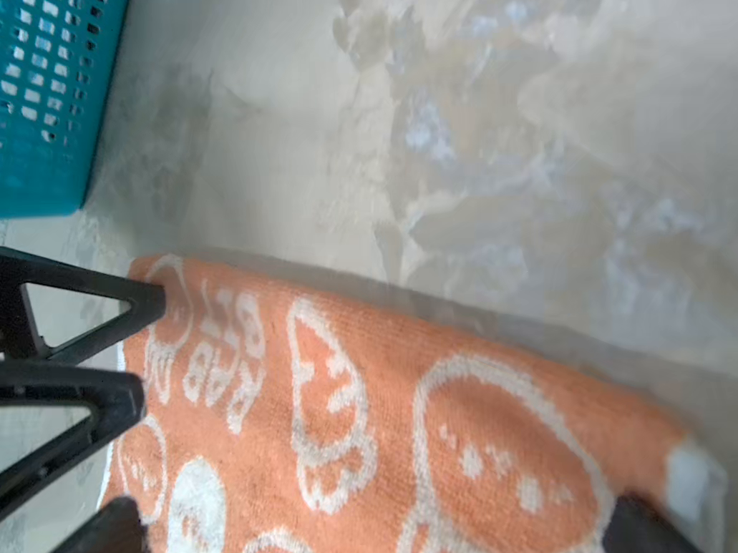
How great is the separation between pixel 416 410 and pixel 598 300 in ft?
0.180

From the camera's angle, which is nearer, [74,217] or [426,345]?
[426,345]

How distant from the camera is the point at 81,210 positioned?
0.369m

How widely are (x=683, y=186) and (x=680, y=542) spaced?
0.063m

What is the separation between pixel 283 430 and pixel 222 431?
0.136ft

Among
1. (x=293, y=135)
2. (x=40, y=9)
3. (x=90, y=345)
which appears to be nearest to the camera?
(x=293, y=135)

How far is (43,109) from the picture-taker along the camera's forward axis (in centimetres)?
32.0

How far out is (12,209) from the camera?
0.328 m

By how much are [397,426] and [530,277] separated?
5.4 centimetres

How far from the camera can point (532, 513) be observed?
0.111 metres

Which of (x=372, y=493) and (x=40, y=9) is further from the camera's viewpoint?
(x=40, y=9)

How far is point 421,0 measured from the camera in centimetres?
15.3

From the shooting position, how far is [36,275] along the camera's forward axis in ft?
0.747

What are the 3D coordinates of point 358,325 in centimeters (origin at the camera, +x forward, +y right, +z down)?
(15.2, -0.3, 1.4)

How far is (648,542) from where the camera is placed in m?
0.084

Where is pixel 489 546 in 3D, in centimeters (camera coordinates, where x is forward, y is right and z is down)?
(11.8, 2.9, 6.0)

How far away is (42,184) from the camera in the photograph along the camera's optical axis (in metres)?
0.337

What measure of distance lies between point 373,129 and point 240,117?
8.8cm

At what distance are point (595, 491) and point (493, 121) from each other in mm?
88

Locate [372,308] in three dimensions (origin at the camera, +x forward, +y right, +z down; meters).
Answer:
(0.150, 0.001, 0.009)

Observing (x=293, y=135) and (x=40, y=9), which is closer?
(x=293, y=135)

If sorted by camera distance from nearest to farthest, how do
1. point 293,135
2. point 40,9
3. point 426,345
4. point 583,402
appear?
point 583,402 < point 426,345 < point 293,135 < point 40,9

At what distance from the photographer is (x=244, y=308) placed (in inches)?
7.81
